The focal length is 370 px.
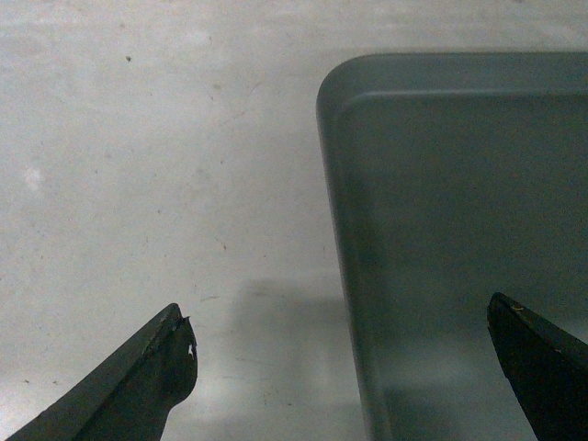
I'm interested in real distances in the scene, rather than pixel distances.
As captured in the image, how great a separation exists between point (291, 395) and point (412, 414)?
0.036 meters

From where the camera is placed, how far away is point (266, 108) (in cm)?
17.4

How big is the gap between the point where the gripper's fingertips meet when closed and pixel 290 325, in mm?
27

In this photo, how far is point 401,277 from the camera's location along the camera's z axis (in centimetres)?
13.0

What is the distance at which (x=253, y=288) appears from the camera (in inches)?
5.07

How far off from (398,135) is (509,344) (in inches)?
3.95

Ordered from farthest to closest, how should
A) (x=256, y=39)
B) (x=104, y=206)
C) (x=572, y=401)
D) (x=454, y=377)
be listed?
(x=256, y=39), (x=104, y=206), (x=454, y=377), (x=572, y=401)

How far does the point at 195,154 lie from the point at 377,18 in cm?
13.9

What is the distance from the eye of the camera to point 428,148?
16.1cm

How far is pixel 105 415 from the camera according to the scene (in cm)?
6.6

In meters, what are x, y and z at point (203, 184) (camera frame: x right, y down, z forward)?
(-0.039, -0.017, 0.150)

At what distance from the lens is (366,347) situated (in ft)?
0.388

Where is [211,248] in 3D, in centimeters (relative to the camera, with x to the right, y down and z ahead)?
(-3.2, 0.8, 13.6)

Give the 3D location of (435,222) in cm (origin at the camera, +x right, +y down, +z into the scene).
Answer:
(5.2, -0.2, 14.2)

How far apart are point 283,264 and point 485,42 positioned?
0.598 feet

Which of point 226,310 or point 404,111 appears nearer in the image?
point 226,310

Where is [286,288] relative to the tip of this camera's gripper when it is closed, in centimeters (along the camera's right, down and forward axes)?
(-1.3, -0.1, 2.9)

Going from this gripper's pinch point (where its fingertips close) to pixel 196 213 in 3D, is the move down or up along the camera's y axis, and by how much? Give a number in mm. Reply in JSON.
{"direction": "up", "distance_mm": 28}

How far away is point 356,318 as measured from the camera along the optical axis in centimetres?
12.2

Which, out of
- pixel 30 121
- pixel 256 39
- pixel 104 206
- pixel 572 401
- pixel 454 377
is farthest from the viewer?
pixel 256 39

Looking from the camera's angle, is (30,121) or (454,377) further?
(30,121)

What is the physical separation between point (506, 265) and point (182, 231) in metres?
0.120

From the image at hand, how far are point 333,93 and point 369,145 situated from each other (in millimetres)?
29

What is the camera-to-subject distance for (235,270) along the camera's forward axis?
0.433 ft

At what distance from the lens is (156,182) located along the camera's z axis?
150 mm

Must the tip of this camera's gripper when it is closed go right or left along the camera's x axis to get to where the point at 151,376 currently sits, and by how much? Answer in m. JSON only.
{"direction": "left", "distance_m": 0.041}
